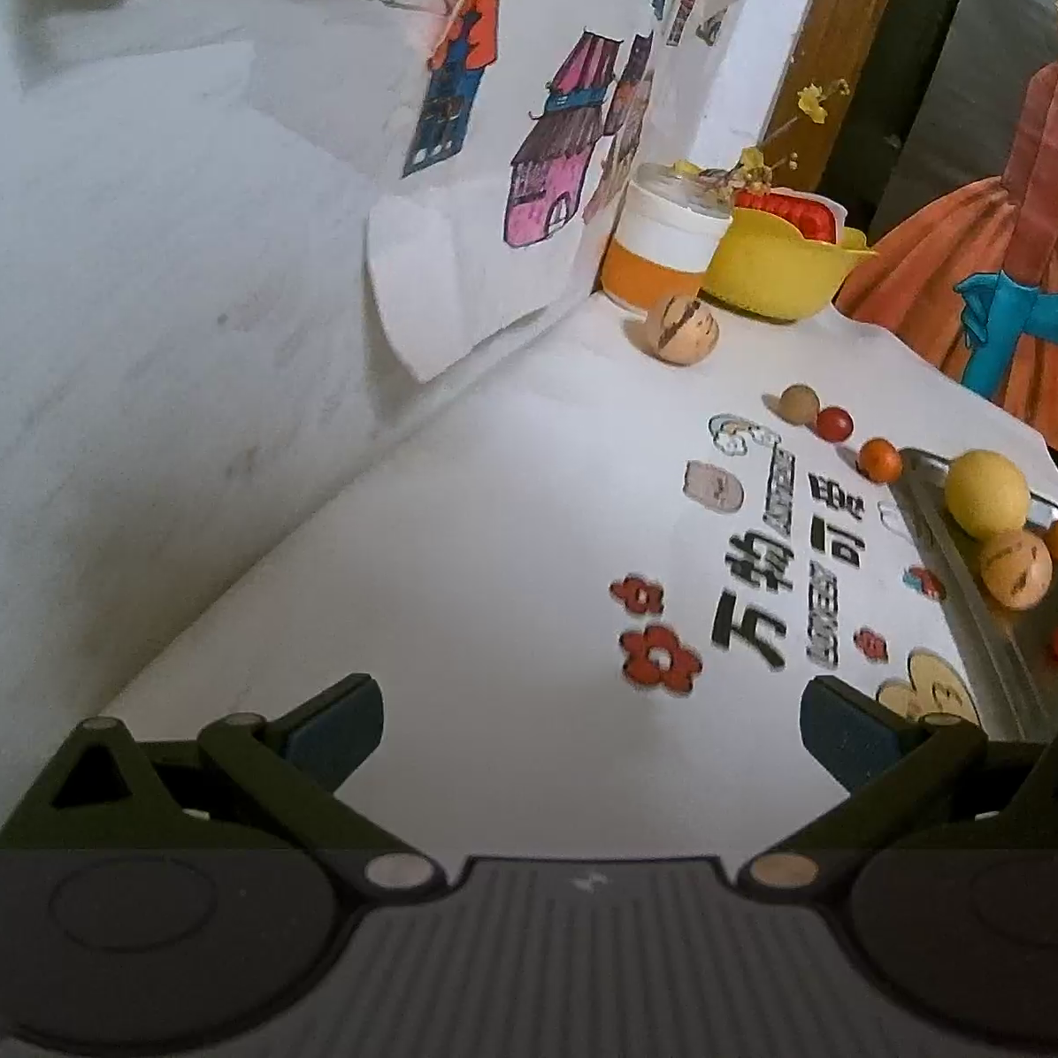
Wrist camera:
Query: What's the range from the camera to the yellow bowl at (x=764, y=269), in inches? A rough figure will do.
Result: 20
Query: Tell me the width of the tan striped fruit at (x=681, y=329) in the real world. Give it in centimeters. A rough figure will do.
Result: 5
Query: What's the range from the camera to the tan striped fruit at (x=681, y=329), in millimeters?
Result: 403
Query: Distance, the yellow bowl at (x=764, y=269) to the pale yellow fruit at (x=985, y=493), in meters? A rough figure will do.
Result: 0.27
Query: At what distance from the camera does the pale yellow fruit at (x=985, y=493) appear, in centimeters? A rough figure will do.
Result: 35
